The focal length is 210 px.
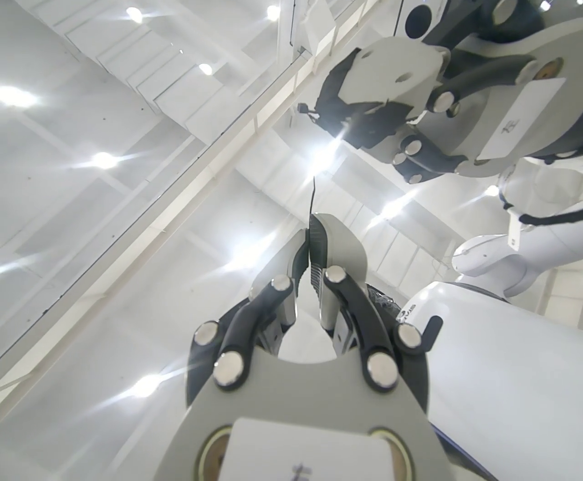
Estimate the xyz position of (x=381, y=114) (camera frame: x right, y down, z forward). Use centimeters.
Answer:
(4.6, -7.0, 12.9)

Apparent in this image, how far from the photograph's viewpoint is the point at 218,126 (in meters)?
2.910

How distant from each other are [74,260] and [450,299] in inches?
148.77

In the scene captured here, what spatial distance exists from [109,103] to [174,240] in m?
2.340

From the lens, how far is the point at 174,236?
3133 millimetres

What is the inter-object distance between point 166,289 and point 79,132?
8.397 ft

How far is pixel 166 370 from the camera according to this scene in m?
2.840

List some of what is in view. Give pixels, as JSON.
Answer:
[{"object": "zip tie", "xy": [312, 196]}]

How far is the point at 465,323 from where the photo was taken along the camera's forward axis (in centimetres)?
35.2

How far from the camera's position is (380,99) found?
12.5cm

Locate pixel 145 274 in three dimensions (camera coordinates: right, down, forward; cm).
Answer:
(-244.2, 74.1, 303.7)

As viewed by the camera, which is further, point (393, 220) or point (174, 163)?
point (393, 220)

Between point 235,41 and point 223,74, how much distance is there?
730 mm

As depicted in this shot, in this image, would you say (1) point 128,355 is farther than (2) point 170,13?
No

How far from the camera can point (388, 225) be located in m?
3.808

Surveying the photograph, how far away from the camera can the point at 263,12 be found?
391.6cm

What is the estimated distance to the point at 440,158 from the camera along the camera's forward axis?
154 mm

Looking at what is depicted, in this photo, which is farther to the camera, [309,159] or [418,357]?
[309,159]
